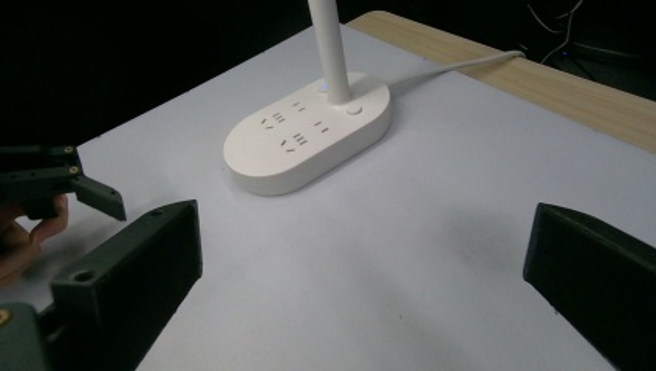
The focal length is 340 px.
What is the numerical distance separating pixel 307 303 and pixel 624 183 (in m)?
0.259

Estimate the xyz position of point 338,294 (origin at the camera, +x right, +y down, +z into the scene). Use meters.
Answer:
(0.008, 0.079, 0.244)

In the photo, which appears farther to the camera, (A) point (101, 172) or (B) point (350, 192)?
(A) point (101, 172)

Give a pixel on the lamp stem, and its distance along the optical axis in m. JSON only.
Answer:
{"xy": [328, 47], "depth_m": 0.290}

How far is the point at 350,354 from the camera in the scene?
8.53 inches

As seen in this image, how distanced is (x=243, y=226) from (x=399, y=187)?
0.467 ft

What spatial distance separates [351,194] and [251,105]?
198 mm

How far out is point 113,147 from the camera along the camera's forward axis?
41.5cm

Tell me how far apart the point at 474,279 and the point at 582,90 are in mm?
263

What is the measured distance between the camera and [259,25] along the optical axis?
576 millimetres

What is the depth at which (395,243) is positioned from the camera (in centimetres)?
26.2

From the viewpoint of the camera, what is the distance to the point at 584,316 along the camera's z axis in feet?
0.244

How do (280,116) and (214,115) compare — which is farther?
(214,115)

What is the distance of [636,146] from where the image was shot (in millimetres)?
282

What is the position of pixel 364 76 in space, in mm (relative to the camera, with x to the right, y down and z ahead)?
(40, -117, 363)

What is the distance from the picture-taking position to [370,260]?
257 millimetres

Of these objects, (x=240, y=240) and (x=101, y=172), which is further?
(x=101, y=172)

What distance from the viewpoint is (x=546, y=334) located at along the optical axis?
0.203 meters
